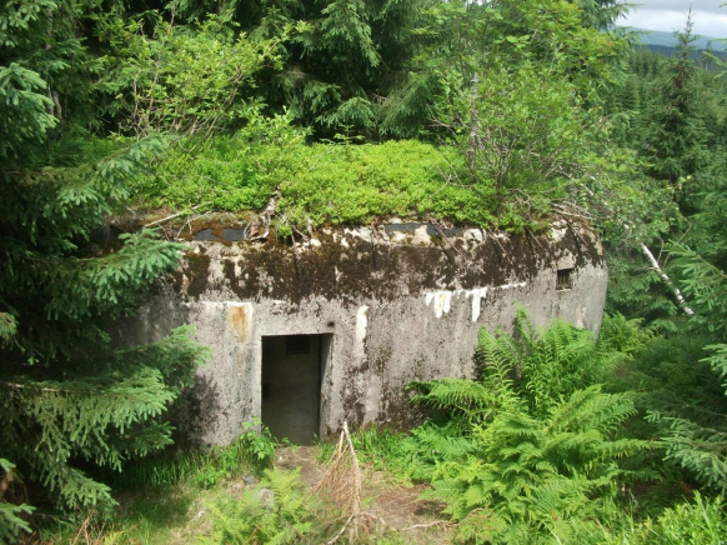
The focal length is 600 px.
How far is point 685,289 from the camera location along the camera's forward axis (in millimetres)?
6202

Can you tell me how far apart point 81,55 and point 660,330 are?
62.3ft

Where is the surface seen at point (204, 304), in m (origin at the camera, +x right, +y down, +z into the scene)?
(-1.75, 0.35, 6.58)

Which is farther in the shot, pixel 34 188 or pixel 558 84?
pixel 558 84

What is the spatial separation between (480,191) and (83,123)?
194 inches

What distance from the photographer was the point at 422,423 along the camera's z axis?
25.3 ft

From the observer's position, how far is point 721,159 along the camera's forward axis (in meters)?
6.76

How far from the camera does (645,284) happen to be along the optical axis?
19512 millimetres

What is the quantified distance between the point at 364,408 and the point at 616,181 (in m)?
5.25

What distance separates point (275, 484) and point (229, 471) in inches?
64.6

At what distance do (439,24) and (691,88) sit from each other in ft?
45.4

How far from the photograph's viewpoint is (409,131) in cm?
1242

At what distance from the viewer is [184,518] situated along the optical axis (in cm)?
614

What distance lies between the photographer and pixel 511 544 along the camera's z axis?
582 cm

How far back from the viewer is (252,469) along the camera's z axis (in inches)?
268

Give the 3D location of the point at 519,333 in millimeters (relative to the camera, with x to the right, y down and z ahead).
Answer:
(2092, 815, 8112)

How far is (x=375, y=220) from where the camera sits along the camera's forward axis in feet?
24.3

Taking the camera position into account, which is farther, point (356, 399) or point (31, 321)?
point (356, 399)

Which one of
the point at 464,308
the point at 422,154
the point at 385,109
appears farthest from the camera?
the point at 385,109

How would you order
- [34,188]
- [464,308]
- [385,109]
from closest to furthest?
[34,188] < [464,308] < [385,109]

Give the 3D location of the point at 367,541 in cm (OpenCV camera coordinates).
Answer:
(4, 226, 505)

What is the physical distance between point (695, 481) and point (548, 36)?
8.33 meters

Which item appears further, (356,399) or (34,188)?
(356,399)
